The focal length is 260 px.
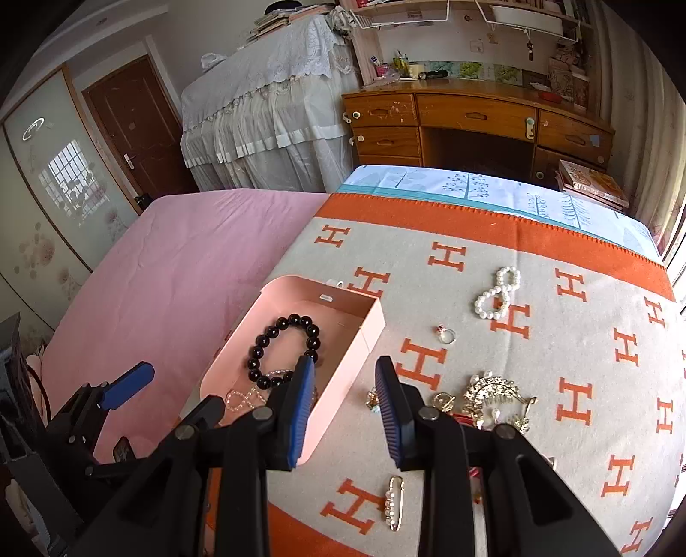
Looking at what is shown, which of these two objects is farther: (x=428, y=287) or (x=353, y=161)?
(x=353, y=161)

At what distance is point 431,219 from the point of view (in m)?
0.359

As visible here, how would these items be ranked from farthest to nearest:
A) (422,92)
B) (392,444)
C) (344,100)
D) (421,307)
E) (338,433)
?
(344,100)
(422,92)
(421,307)
(338,433)
(392,444)

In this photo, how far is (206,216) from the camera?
2.874 ft

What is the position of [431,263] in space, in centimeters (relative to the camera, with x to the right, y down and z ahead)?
(10.9, -3.9, 31.1)

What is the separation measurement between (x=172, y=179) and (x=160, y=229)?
2045 mm

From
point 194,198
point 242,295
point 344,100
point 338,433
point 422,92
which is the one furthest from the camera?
point 194,198

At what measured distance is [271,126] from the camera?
1.130 metres

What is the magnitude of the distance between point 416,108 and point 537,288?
0.961 m

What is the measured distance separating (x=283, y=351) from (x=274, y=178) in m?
1.396

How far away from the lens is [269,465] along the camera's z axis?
6.3 cm

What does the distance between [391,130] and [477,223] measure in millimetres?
901

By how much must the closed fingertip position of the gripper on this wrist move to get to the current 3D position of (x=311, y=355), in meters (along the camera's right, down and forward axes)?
(-0.034, 0.024, 0.131)

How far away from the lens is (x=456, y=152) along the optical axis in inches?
40.92

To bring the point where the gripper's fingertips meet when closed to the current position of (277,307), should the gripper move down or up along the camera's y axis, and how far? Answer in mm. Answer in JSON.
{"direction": "up", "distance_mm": 22}

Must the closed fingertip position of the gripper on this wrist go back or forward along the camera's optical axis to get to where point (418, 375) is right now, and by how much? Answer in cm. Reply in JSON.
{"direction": "forward", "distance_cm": 10.5}

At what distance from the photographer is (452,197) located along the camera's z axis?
1.262 ft

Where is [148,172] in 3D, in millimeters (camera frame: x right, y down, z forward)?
(-2183, -1381, 2081)

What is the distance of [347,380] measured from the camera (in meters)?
0.232

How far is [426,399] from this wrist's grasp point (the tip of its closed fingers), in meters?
0.129

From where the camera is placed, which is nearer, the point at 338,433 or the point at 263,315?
the point at 338,433

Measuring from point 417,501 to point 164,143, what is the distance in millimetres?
3457

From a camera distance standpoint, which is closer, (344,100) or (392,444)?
(392,444)

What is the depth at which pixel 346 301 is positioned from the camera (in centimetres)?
27.2

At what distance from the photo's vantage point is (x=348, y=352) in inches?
8.53

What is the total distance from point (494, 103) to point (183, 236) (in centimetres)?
127.2

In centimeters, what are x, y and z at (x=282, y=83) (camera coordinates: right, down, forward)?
(-31.1, -106.8, 97.6)
